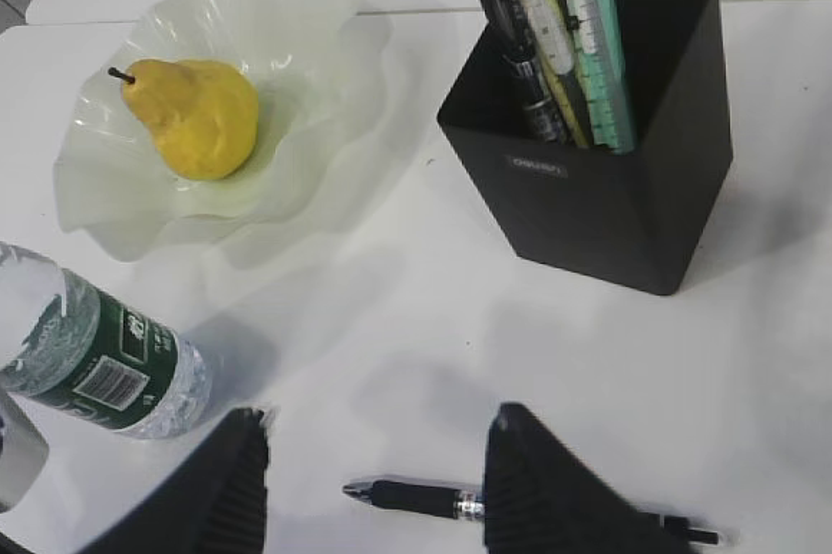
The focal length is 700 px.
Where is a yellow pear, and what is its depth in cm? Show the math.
Position in the image: (194, 118)
Opposite edges: (139, 119), (258, 119)
Span in pixels = 258 - 139 = 119 px
True span ~ 7.0 cm
Distance from the camera = focal length * true span / span in pixels = 700 * 7.0 / 119 = 41.2 cm
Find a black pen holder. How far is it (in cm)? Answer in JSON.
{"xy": [617, 190], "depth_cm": 22.8}
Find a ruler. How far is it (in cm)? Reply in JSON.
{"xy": [600, 49], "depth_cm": 25.4}
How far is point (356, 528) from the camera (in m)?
0.31
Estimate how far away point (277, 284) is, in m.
0.40
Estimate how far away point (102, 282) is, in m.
0.47
